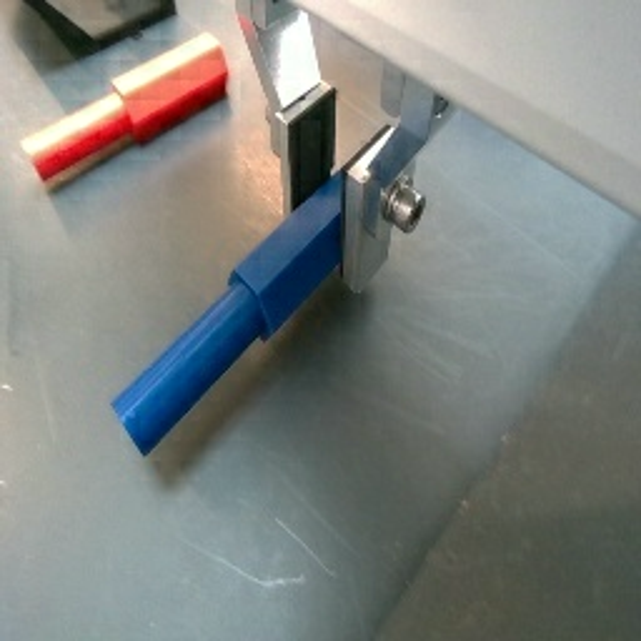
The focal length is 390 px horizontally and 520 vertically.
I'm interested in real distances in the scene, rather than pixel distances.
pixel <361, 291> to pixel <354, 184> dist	4 cm
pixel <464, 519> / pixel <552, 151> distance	8 cm
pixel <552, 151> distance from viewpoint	6 cm
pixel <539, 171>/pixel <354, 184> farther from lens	pixel <539, 171>
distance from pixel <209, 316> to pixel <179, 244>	5 cm
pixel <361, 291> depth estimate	15 cm
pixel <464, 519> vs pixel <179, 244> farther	pixel <179, 244>
